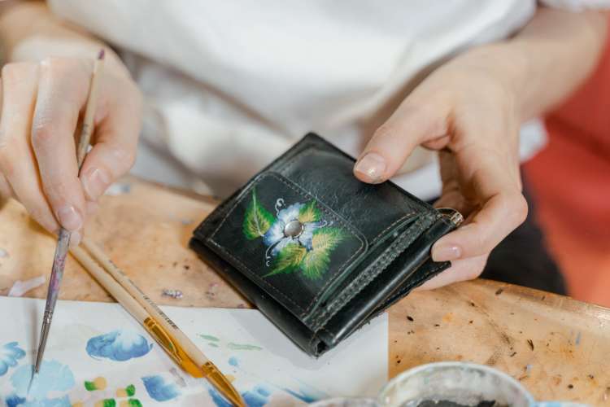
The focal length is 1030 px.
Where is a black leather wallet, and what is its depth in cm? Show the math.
Pixel: (322, 243)
Edge pixels: (193, 236), (449, 263)
Apparent size = √((449 - 193)² + (263 - 236)²) = 257 px
True size ≈ 12.5 cm
Distance from the camera = focal length × true size / apparent size = 1030 × 12.5 / 257 = 50.1 cm
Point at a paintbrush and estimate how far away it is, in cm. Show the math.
Pixel: (63, 233)
Edge pixels: (37, 372), (102, 50)
Apparent size = √((102 - 37)² + (372 - 50)²) = 328 px
True size ≈ 16.5 cm
Distance from the camera = focal length × true size / apparent size = 1030 × 16.5 / 328 = 51.8 cm
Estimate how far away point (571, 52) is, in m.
0.681
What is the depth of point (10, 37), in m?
0.653
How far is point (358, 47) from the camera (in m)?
0.623
